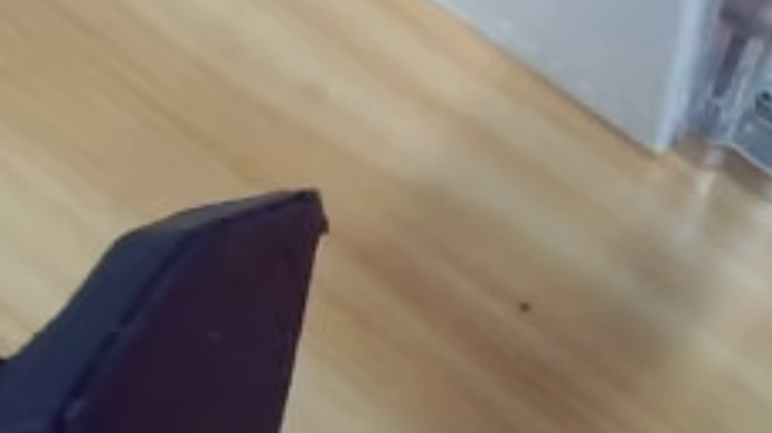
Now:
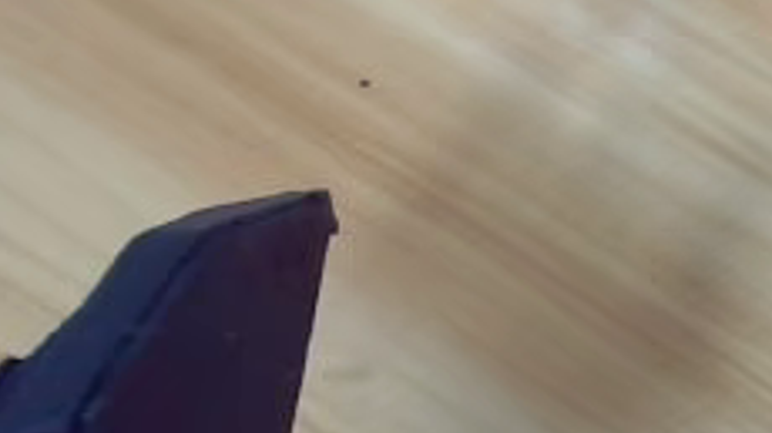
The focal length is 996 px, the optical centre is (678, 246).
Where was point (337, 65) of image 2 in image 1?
[502, 290]
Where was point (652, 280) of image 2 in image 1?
out of view
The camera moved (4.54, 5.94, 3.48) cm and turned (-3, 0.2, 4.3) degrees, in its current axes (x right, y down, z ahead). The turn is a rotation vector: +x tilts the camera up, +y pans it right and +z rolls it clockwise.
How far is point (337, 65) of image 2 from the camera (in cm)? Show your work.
In image 1: (502, 290)
Lens distortion: small
Corrected for the turn = (502, 290) rotated by (3, -0.2, -4.3) degrees = (500, 251)
Shift in y = 251 - 65 = 186 px
Pixels from centre = 251 - 246 = 5 px
Depth = (focal length · move down - pixels from centre · move ahead) / shift = (996 · 5.94 - 5 · 3.48) / 186 = (5916.24 - 17.4) / 186 = 5898.84 / 186 = 31.7 cm
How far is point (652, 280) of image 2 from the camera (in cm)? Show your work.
In image 1: out of view, so can't triangulate
Depth ≈ 31.0 cm
